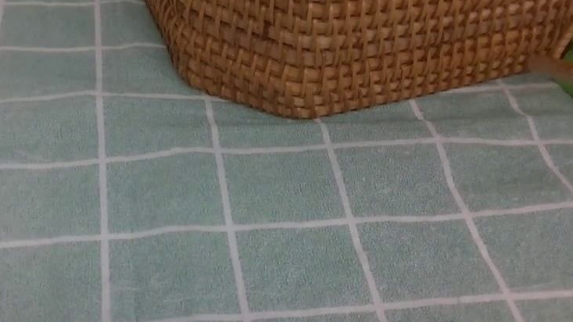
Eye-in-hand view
> camera to point (410, 237) distance pls
27.4 centimeters
> Find the depth of point (169, 13).
31.9 centimeters
> Check whether the distance from the camera to point (202, 284) is below 10 centimeters. Yes or no?
no
> Which of the two, point (569, 98) or point (238, 28), is further from the camera?
point (569, 98)
> Give the depth of point (114, 182) relative to the camera.
27.4 centimeters
> Along the viewing direction, how far away is point (420, 315)?
24.8 centimeters
> How far is point (202, 284) away from point (420, 315)?
7.7 centimeters
